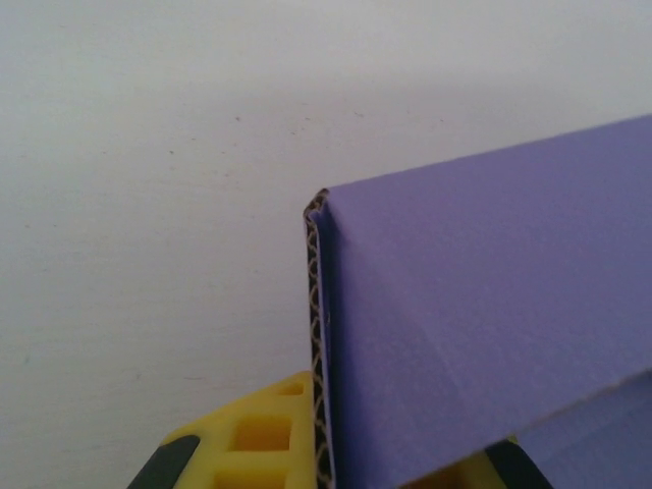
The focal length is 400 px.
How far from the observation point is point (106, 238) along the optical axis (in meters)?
0.129

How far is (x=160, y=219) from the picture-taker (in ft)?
0.451

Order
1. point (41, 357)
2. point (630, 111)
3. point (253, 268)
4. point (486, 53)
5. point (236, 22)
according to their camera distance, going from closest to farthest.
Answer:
point (41, 357)
point (253, 268)
point (236, 22)
point (486, 53)
point (630, 111)

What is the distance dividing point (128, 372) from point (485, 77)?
0.225m

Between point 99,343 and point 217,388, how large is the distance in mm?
38

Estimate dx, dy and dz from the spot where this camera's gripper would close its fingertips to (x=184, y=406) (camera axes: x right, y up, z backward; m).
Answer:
(-0.045, -0.016, -0.029)

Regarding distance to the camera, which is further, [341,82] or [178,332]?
[341,82]

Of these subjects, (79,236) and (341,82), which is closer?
(79,236)

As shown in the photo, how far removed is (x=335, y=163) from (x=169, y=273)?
0.081 meters

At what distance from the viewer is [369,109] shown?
18.6 centimetres

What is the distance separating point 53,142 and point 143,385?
8.6 centimetres

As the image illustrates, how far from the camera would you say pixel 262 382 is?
133 millimetres

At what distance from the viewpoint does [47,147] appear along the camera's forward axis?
0.131 metres

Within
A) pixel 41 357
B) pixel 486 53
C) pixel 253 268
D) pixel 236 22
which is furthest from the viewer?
pixel 486 53

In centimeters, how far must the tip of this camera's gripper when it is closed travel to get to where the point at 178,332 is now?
6.0

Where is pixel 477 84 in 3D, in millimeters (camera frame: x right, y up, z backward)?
(85, 88, -219)

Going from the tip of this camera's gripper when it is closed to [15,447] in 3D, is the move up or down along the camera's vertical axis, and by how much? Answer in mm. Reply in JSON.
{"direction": "down", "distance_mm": 19}

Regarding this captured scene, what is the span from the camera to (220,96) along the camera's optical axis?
0.160 meters

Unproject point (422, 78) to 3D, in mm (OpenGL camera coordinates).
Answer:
(51, 85, -205)

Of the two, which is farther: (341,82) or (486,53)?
(486,53)

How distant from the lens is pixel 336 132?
0.175 m

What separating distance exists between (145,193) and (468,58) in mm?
188

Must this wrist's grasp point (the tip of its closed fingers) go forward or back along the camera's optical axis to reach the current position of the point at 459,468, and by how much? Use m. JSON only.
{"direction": "back", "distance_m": 0.038}

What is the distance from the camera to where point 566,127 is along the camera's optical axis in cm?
23.6

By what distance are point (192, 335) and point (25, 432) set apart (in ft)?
0.160

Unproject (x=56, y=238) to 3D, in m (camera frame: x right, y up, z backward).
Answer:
(-0.083, 0.002, -0.124)

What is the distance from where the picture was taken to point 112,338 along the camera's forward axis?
4.77 inches
